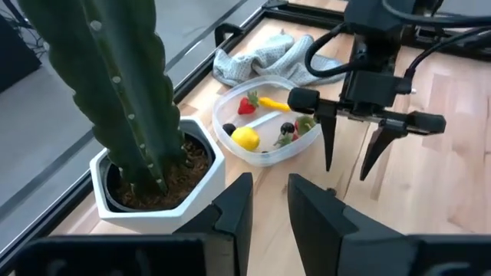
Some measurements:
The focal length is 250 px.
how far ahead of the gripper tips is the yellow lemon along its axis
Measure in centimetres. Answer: roughly 30.5 cm
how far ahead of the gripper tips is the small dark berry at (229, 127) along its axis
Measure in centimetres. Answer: roughly 34.1 cm
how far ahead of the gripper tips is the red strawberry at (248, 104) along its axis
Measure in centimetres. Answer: roughly 39.9 cm
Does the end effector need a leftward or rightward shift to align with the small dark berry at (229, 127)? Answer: left
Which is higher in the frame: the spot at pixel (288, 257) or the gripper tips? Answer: the gripper tips
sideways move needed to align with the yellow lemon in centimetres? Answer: left by 1.7 cm
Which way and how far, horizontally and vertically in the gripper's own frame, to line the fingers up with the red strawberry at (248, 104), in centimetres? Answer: left by 1.1 cm, then down by 4.8 cm
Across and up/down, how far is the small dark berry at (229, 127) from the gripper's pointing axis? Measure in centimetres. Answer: left by 4.6 cm, then down by 7.8 cm
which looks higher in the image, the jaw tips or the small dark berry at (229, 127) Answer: the small dark berry at (229, 127)
